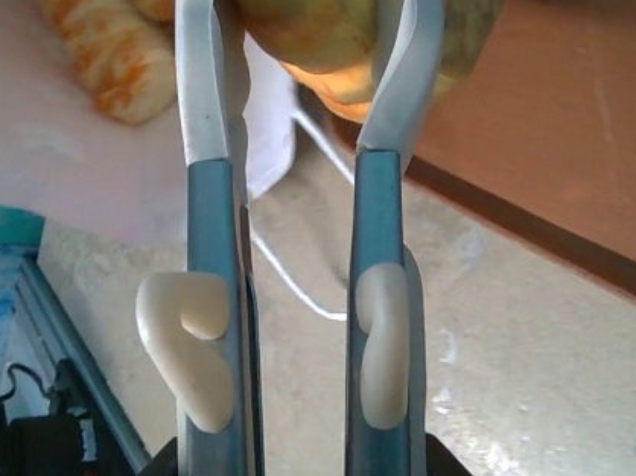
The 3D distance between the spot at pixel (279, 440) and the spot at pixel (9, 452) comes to 10.2 inches.
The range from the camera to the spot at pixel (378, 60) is 5.3 inches.
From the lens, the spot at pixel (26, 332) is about 27.5 inches away.
